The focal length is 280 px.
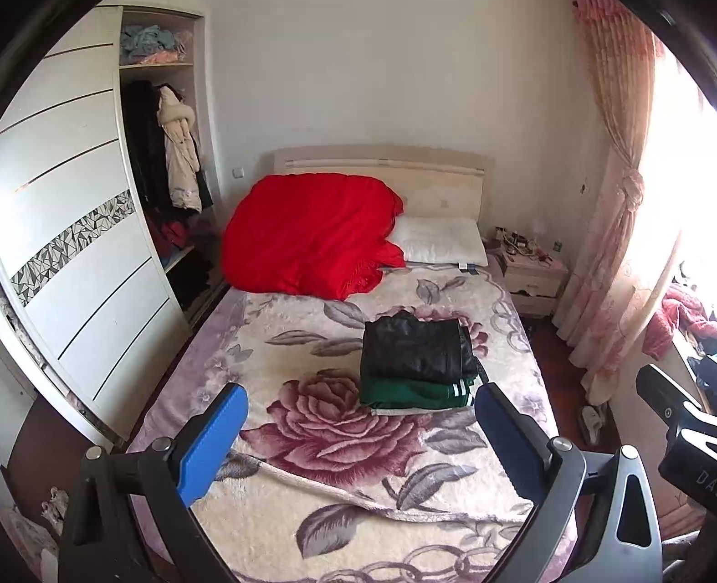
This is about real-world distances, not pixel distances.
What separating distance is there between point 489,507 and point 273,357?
0.801 m

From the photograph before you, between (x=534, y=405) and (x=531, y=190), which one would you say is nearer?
(x=534, y=405)

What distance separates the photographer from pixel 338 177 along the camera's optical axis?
4.912 feet

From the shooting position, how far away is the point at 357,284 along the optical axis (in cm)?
128.3

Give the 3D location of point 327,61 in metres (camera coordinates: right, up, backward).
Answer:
(-0.202, 1.526, -1.382)

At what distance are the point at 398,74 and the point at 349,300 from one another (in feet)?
4.770

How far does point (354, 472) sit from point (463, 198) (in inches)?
65.69

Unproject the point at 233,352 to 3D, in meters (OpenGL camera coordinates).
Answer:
(-0.443, -0.214, -0.910)

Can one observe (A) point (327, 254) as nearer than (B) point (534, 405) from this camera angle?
No

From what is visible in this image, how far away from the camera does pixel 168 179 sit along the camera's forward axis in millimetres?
1519

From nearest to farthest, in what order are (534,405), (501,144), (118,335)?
1. (534,405)
2. (118,335)
3. (501,144)

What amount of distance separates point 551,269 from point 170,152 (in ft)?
8.627

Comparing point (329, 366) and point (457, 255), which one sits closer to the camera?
point (329, 366)

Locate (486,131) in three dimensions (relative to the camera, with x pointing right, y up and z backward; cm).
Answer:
(82.3, 104.3, -146.1)

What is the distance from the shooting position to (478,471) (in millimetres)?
550

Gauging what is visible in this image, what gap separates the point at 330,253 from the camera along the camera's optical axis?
1.271m

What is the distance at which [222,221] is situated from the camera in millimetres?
2131

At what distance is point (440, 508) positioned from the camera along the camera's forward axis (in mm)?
474

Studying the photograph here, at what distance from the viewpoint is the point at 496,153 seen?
59.92 inches

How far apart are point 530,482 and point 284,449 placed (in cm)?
70.0

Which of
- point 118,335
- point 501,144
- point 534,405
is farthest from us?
point 501,144

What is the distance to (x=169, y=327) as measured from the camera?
1517 millimetres

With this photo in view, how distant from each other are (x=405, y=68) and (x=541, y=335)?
6.653ft
